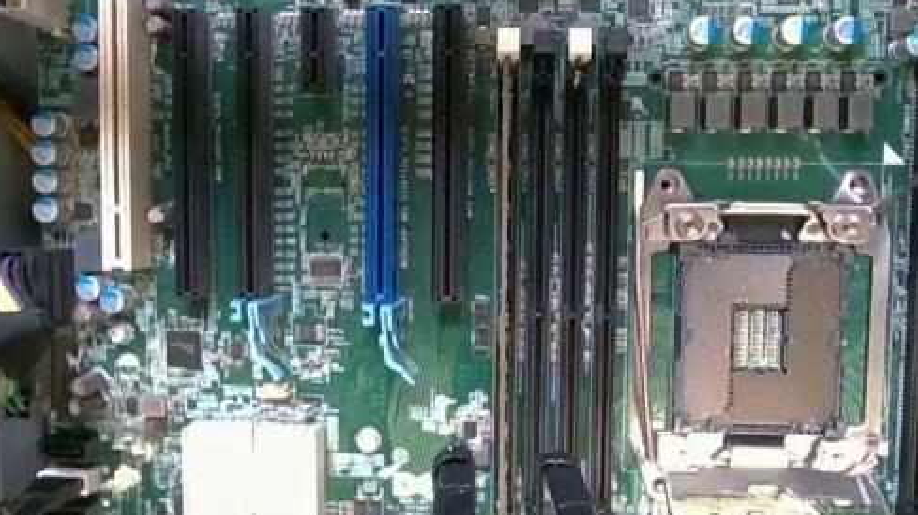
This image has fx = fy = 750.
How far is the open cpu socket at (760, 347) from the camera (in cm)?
22.8
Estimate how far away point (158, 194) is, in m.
0.240
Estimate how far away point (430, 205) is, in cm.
23.3
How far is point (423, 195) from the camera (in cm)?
23.4
